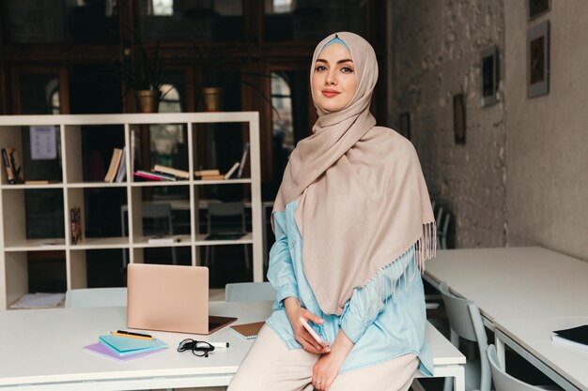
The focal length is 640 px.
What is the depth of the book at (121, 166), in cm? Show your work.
Opposite edges: (125, 148), (116, 182)
Actual span ≈ 24.1 cm
Span in pixels = √((125 - 116)² + (182 - 148)²) = 35 px
Depth = focal length × actual span / span in pixels = 640 × 24.1 / 35 = 440.7 cm
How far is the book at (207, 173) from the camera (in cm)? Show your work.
Opposite edges: (194, 173), (219, 172)
Actual span ≈ 17.5 cm
Span in pixels = √((219 - 194)² + (173 - 172)²) = 25 px
Depth = focal length × actual span / span in pixels = 640 × 17.5 / 25 = 448.0 cm
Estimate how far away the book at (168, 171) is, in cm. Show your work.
Opposite edges: (153, 167), (189, 176)
Actual span ≈ 25.7 cm
Span in pixels = √((189 - 153)² + (176 - 167)²) = 37 px
Depth = focal length × actual span / span in pixels = 640 × 25.7 / 37 = 444.5 cm
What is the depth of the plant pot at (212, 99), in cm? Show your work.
Opposite edges: (212, 86), (212, 112)
Actual span ≈ 17.8 cm
Span in pixels = 112 - 86 = 26 px
Depth = focal length × actual span / span in pixels = 640 × 17.8 / 26 = 438.2 cm
